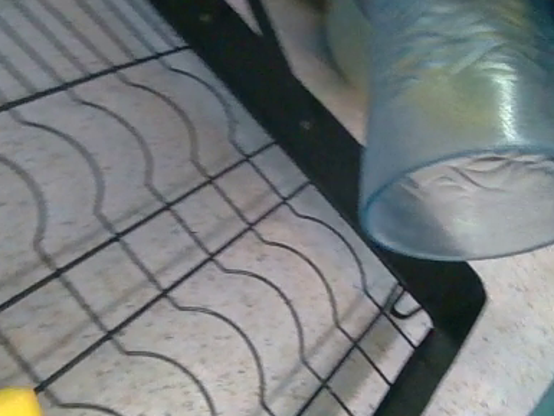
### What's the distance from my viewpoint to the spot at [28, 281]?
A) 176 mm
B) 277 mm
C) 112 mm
B) 277 mm

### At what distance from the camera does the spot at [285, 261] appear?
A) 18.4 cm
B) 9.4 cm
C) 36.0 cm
C) 36.0 cm

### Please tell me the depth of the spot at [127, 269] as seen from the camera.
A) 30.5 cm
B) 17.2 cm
A) 30.5 cm

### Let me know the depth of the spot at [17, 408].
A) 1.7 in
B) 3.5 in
B) 3.5 in

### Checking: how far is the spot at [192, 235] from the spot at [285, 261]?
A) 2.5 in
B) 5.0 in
A) 2.5 in

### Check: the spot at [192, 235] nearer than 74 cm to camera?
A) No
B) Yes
B) Yes

